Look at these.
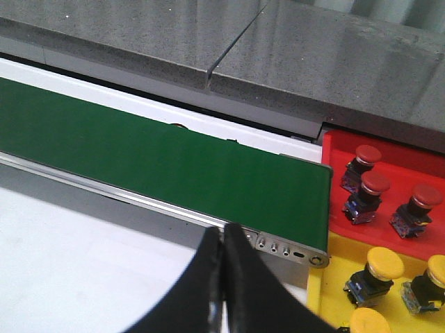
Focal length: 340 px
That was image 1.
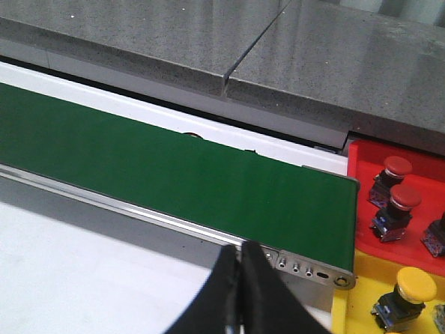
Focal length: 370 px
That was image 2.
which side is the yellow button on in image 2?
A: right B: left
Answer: A: right
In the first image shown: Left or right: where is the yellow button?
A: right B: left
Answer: A: right
